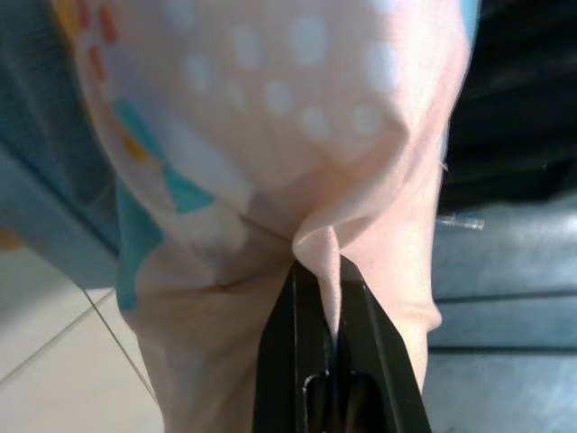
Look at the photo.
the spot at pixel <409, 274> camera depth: 130 mm
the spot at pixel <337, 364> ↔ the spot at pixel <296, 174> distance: 41 mm
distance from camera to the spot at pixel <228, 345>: 98 mm
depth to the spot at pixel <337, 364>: 71 mm
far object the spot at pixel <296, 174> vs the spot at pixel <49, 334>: the spot at pixel <49, 334>
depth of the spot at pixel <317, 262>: 78 mm
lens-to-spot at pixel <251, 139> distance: 78 mm
